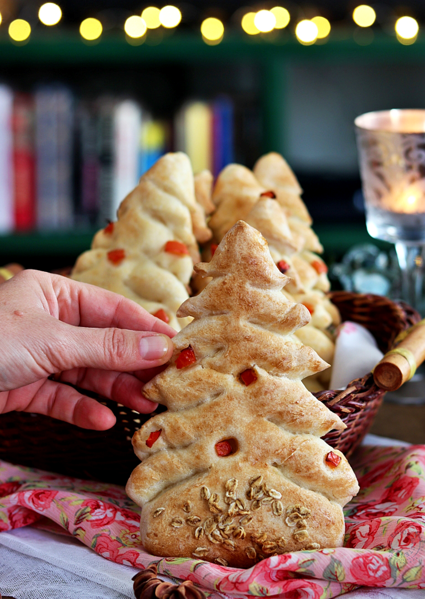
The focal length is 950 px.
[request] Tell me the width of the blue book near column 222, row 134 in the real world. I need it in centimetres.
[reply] 2.9 centimetres
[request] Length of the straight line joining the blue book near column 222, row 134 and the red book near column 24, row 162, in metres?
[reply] 0.281 metres
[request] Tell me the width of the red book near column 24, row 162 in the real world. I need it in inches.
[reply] 1.2 inches
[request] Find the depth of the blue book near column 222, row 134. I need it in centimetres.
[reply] 134.6 centimetres
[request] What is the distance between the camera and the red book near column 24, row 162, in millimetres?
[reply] 1317 millimetres
